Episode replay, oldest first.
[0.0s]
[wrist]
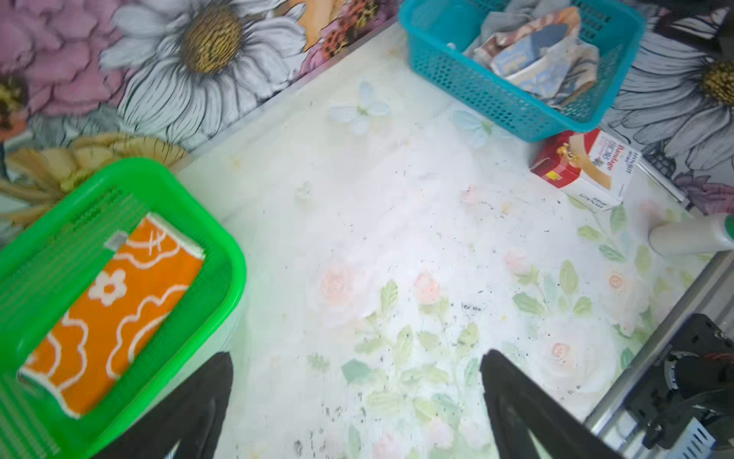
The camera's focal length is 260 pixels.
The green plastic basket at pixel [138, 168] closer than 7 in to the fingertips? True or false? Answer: False.
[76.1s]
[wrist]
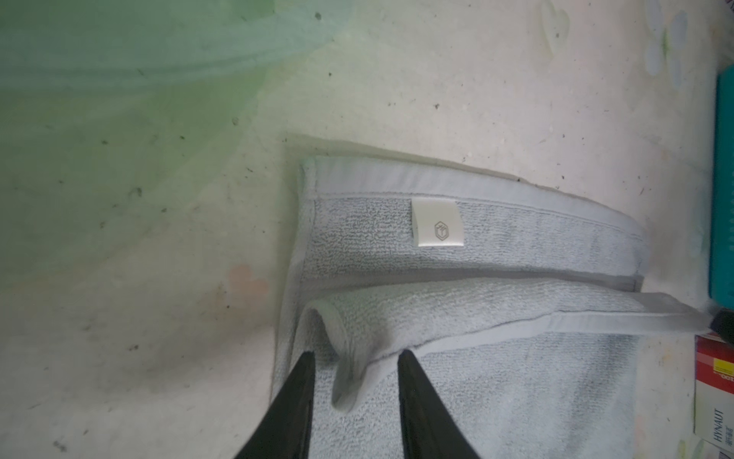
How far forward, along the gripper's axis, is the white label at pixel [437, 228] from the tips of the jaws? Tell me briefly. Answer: Still 2.3 in.
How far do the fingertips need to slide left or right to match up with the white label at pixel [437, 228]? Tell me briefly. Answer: From here, 1.7 in right.
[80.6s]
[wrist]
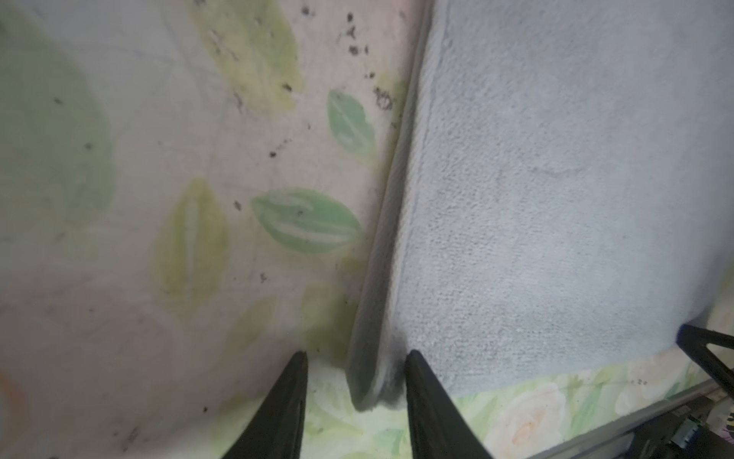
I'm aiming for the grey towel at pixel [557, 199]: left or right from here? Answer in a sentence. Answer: I'm going with right.
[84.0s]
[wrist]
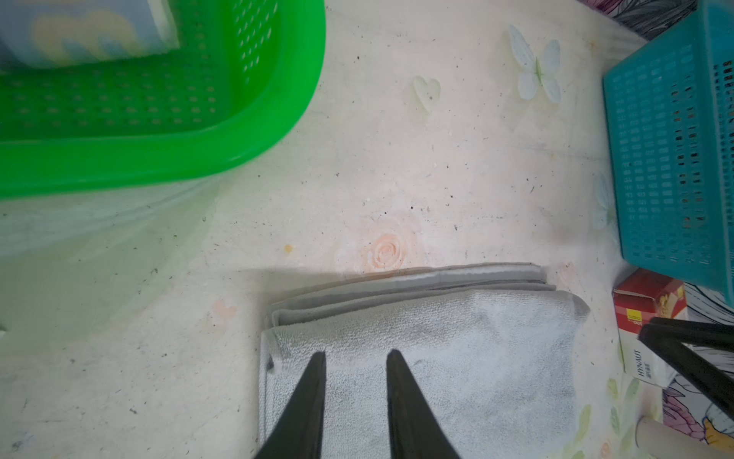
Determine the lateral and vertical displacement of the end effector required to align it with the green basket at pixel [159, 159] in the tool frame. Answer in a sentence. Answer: 2.7 in left and 2.6 in up should do it.
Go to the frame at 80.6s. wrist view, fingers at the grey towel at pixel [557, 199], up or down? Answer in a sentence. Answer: Shift up.
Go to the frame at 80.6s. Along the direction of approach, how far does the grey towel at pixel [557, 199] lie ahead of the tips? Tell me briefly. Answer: Roughly 1.5 in.
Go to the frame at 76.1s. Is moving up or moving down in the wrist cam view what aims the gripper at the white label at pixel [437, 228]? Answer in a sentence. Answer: Go up to aim at the white label at pixel [437, 228].
